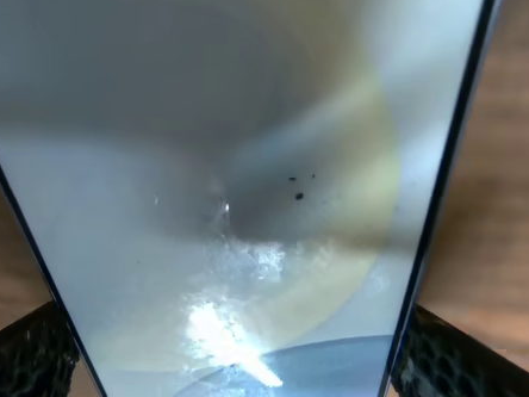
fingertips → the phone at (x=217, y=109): 2.2 in
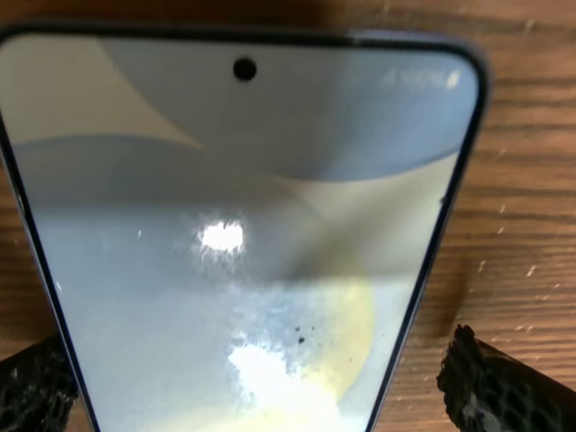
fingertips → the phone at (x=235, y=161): 2.0 in
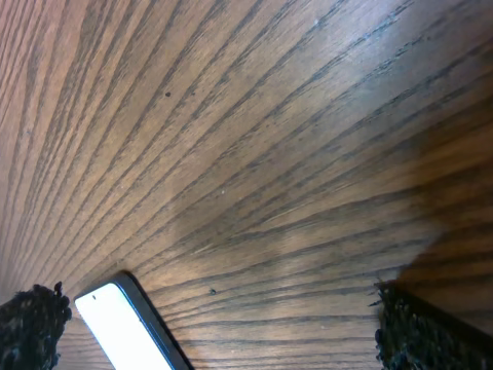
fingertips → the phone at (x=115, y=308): 4.3 in
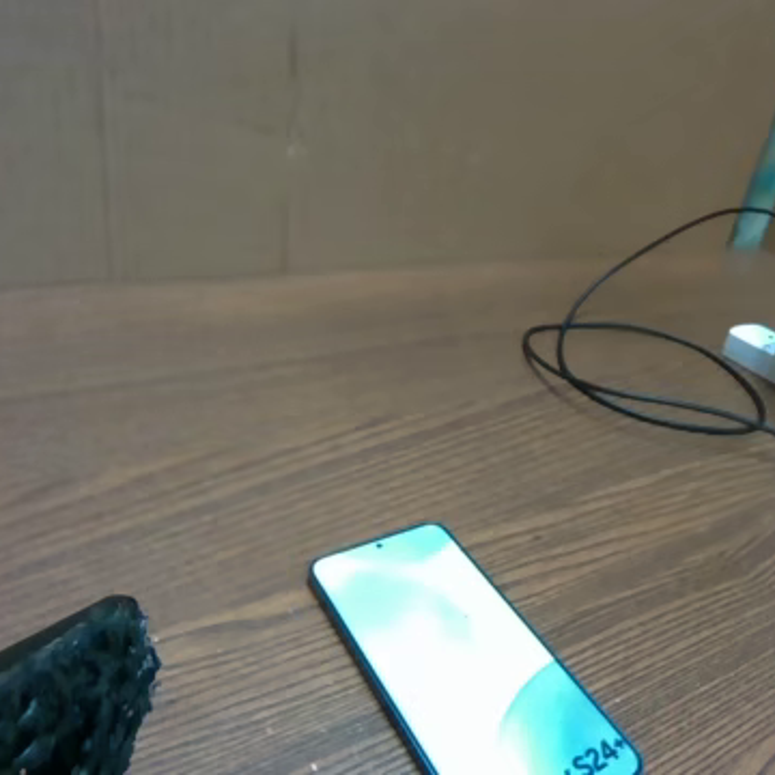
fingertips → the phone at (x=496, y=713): 8.1 in
